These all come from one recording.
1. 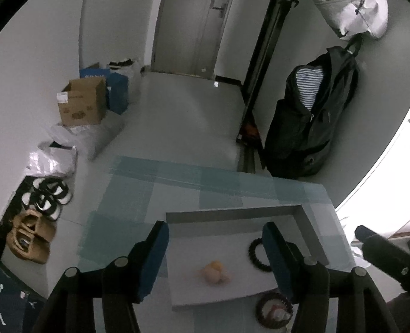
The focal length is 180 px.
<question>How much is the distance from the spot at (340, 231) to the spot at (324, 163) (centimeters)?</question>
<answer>30.5 centimetres</answer>
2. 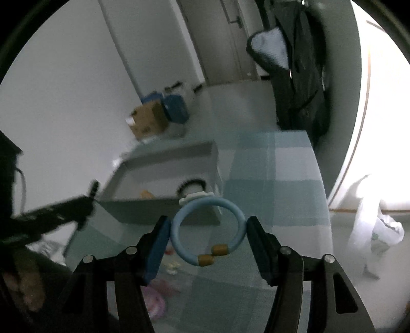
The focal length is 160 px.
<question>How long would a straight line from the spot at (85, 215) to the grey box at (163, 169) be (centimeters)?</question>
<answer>16.6 centimetres</answer>
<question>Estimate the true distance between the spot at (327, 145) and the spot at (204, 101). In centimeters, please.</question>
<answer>167.7 centimetres</answer>
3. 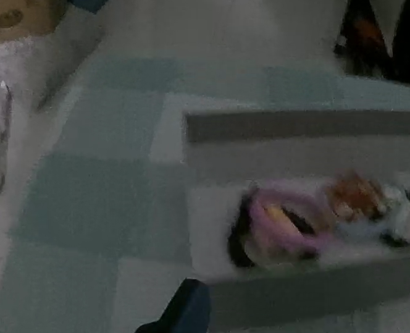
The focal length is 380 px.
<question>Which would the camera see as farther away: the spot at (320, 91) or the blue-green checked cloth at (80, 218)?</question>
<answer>the spot at (320, 91)</answer>
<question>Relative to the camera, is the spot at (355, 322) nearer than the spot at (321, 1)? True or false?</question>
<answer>true</answer>
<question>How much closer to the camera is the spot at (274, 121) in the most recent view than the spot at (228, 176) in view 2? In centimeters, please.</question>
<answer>4.0 centimetres</answer>
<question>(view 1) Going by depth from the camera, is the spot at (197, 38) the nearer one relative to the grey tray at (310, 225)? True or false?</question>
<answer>false</answer>
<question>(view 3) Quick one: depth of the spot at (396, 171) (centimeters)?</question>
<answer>24.5 centimetres</answer>
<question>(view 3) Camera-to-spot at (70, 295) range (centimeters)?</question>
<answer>19.6 centimetres</answer>
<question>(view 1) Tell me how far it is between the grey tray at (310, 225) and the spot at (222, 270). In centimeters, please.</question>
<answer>12.8 centimetres</answer>
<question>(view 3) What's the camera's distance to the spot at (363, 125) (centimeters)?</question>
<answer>21.6 centimetres</answer>
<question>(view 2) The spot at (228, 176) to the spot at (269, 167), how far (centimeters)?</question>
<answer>6.9 centimetres</answer>
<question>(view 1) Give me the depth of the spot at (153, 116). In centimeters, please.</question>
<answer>129.2 centimetres</answer>
